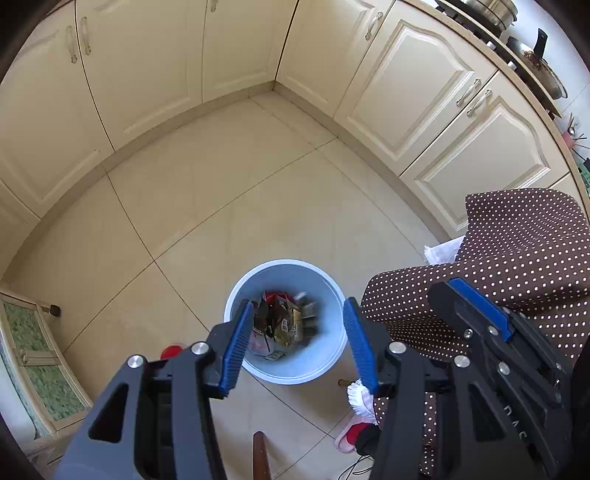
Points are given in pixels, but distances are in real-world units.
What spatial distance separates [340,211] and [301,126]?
1.585 ft

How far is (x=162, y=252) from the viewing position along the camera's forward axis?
627 millimetres

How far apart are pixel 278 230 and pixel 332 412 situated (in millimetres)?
631

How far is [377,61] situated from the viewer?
593mm

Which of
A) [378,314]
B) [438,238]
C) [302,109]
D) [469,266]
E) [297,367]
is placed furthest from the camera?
[302,109]

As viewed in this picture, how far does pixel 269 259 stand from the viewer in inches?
28.00

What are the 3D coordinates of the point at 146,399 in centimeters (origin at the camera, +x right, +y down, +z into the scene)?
(-5.0, 5.0, 5.0)

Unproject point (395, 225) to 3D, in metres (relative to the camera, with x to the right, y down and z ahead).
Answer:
(0.415, -0.090, 0.899)

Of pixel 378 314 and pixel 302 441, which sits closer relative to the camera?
pixel 378 314

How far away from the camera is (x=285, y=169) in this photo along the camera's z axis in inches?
33.69

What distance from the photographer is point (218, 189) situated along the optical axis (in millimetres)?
752

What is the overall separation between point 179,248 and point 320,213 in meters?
0.506

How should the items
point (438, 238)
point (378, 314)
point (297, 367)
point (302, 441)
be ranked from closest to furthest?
1. point (378, 314)
2. point (297, 367)
3. point (302, 441)
4. point (438, 238)

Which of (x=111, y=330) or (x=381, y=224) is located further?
(x=381, y=224)

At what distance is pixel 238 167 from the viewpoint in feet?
2.643

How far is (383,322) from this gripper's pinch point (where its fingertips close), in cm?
32.0

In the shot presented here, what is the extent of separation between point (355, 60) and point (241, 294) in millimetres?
918

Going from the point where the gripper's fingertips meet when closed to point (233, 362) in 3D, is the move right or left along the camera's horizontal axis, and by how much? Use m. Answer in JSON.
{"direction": "left", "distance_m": 0.024}

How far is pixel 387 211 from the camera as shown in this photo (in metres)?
0.913

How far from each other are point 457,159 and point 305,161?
24.20 inches

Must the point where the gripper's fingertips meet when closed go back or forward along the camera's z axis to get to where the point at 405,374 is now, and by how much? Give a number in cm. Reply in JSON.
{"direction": "back", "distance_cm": 7.0}

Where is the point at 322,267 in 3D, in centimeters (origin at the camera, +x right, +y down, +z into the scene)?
(8.5, 6.7, 74.7)

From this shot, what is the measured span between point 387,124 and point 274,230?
0.620 meters

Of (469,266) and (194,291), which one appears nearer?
(469,266)

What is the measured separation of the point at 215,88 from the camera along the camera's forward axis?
76.1 cm

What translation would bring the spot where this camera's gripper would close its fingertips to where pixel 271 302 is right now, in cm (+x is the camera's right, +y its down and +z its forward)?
(-6.8, 11.5, 46.4)

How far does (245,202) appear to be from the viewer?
2.495 ft
